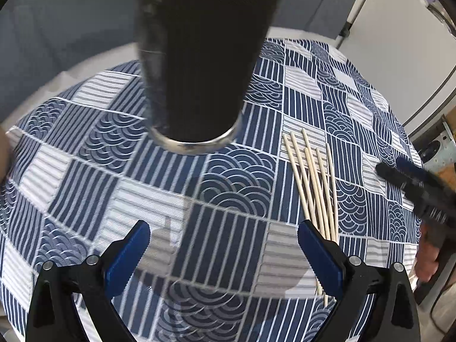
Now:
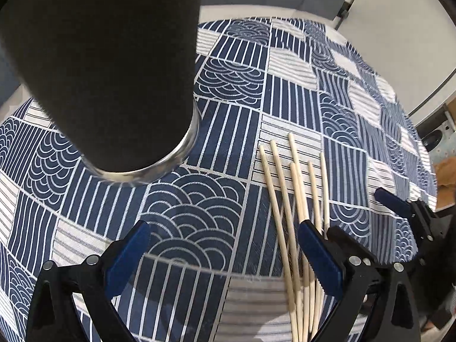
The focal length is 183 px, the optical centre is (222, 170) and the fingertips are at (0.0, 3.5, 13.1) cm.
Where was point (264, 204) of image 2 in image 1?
[289, 173]
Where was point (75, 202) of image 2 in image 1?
[141, 166]
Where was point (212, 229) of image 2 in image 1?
[255, 187]
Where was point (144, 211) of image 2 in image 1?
[206, 172]
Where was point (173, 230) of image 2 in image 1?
[228, 186]
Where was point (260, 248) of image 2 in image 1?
[288, 203]
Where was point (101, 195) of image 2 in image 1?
[168, 161]
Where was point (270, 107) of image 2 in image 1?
[288, 110]
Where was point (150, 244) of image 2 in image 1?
[211, 196]
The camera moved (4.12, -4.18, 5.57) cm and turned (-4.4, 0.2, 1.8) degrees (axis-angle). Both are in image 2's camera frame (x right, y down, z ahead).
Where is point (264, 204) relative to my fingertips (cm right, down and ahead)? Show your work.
In image 1: (289, 173)
Lens distortion: small
With the camera's turn undone = (289, 173) rotated by (4.4, -0.2, -1.8) degrees = (288, 157)
Parallax in y = 157 − 204 = -47 px
Pixels from centre = 157 − 170 = -13 px
Depth = (focal length × move down − pixels from centre × move ahead) / parallax = (183 × (-4.18) − (-13) × 5.57) / (-47) = (-764.94 − (-72.41)) / (-47) = -692.53 / (-47) = 14.7 cm
Right of the camera = (x − centre x) × depth / focal length = (264 − 222) × 14.7 / 183 = 3.4 cm
Down from the camera = (y − centre y) × depth / focal length = (204 − 170) × 14.7 / 183 = 2.7 cm
From the fingertips = (right, down, depth) − fingertips = (3.4, 2.7, 14.7) − (0.0, 3.5, 13.1) = (3.4, -0.8, 1.6) cm
Between the fingers? no
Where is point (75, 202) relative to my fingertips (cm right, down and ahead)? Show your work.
In image 1: (141, 166)
Lens distortion: too large to triangulate
Depth ≈ 11.5 cm
Right of the camera ≈ -12.4 cm
Down from the camera ≈ 2.7 cm
From the fingertips = (right, down, depth) − fingertips = (-12.4, 2.7, 11.5) − (0.0, 3.5, 13.1) = (-12.4, -0.8, -1.6) cm
Between the fingers? no
